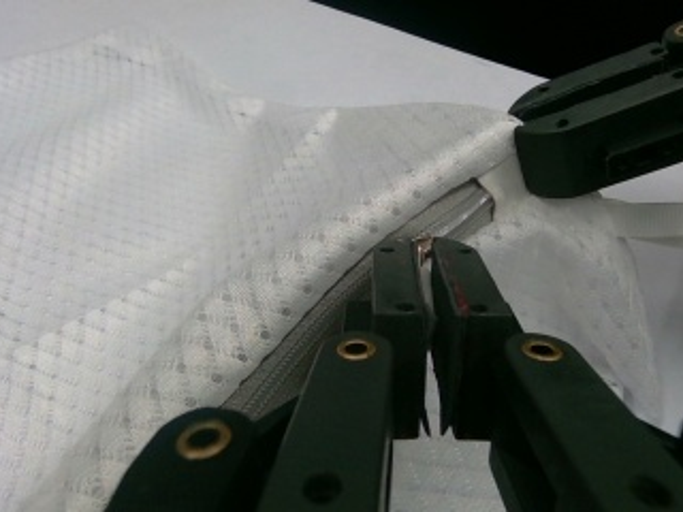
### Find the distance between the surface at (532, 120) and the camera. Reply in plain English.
It's about 4.4 inches away.

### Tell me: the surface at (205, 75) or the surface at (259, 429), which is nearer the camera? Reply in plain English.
The surface at (259, 429) is nearer the lens.

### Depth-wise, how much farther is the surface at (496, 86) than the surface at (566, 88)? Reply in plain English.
Close to 6.4 inches.

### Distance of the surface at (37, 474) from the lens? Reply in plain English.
Roughly 4.9 inches.

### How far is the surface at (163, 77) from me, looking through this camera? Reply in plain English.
Approximately 10.7 inches.

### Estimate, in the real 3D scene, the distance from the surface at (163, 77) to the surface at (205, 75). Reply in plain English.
Around 0.9 inches.

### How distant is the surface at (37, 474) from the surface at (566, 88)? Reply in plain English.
Best guess: 6.9 inches.

